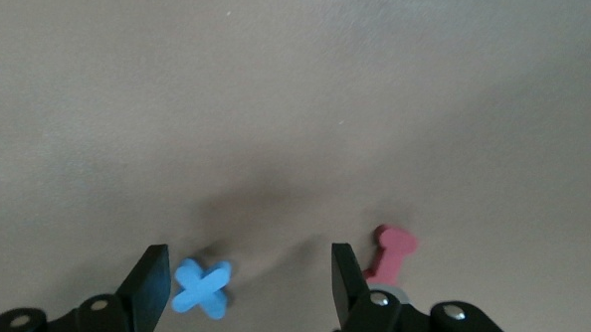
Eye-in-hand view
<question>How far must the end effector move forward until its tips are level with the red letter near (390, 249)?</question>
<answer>9 millimetres</answer>
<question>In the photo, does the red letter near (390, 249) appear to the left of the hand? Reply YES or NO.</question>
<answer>NO</answer>
